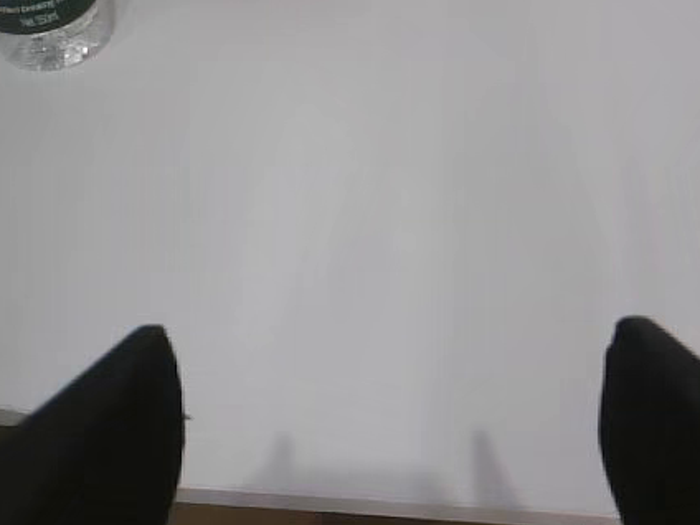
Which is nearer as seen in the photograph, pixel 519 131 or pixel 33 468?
pixel 33 468

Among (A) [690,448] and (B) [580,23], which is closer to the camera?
(A) [690,448]

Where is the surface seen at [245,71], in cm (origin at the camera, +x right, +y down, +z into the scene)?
(-5.1, -9.3, 39.6)

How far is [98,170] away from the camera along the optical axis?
367 mm

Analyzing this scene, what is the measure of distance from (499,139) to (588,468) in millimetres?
152

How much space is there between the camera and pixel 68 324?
1.070 feet

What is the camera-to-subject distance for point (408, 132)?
37.0 centimetres

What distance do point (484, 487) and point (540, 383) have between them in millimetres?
45

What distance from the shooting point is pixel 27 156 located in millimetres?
374

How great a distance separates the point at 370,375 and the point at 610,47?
0.21 m

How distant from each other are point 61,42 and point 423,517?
271 millimetres

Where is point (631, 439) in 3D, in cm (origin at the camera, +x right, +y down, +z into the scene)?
(3.8, 2.4, 10.8)

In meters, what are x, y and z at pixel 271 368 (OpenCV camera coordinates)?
(-0.029, 0.040, 0.311)

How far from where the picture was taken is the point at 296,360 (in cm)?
31.2

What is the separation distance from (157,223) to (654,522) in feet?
0.92

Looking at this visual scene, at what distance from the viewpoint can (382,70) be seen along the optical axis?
1.287 feet

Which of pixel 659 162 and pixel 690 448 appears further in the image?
pixel 659 162

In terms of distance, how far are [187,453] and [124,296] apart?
0.237ft

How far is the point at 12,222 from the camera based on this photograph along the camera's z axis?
1.163 feet

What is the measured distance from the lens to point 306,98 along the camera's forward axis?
38.5 centimetres

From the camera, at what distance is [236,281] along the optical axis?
0.33 meters
